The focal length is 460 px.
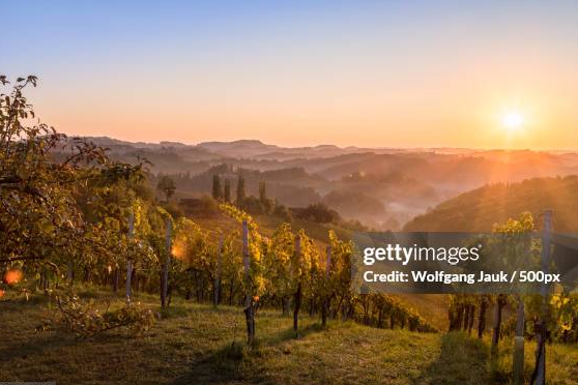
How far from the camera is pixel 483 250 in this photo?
1653 cm

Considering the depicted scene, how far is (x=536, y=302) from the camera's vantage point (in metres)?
11.1

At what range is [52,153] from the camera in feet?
21.7

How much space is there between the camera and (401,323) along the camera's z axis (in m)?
33.3

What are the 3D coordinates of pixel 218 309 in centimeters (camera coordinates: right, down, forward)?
(-343, 568, 2240)

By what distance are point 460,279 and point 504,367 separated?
6461 mm

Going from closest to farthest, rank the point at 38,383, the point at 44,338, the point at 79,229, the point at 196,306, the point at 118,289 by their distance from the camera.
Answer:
the point at 79,229, the point at 38,383, the point at 44,338, the point at 196,306, the point at 118,289

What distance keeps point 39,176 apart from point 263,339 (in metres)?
12.0

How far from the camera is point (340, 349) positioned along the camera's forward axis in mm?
16043

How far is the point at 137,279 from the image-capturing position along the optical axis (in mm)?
33970

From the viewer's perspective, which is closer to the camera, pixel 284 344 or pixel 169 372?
pixel 169 372

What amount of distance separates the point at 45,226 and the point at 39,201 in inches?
56.5

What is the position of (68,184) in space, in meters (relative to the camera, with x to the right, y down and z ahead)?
(-3.22, -0.11, 6.81)

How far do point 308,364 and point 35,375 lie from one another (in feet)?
25.1

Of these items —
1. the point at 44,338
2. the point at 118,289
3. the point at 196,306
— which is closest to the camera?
the point at 44,338

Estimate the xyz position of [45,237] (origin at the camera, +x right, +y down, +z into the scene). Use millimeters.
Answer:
(-3089, 572, 5898)

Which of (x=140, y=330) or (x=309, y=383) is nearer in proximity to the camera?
(x=140, y=330)

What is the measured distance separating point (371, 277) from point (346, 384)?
14331 millimetres

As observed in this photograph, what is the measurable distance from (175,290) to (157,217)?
9028mm

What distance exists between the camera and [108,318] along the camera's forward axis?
679 cm

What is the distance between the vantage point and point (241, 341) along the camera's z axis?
15.8 m

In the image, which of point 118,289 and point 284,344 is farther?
point 118,289

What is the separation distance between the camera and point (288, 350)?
15368 mm
